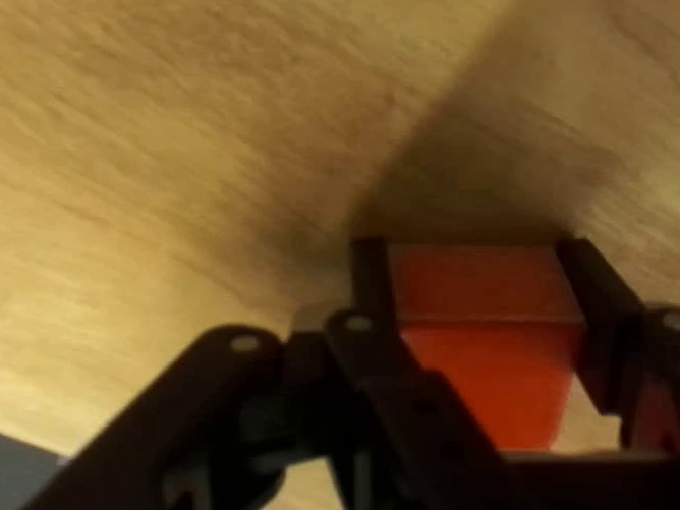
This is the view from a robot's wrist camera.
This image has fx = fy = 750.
depth to the red cube located at (497, 364) - 0.15 m
the red cube located at (497, 364)–the surface at (672, 88) distance - 0.06 m
dist the surface at (153, 43) to the surface at (52, 400) - 0.10 m
the surface at (573, 11) observed depth - 0.14 m
the surface at (323, 71) distance from lens - 0.14 m
distance between the surface at (323, 71) and the surface at (573, 11) - 0.05 m
nearer item, the surface at (153, 43) vs the surface at (322, 233) - the surface at (153, 43)
camera depth of the surface at (52, 400) - 0.19 m
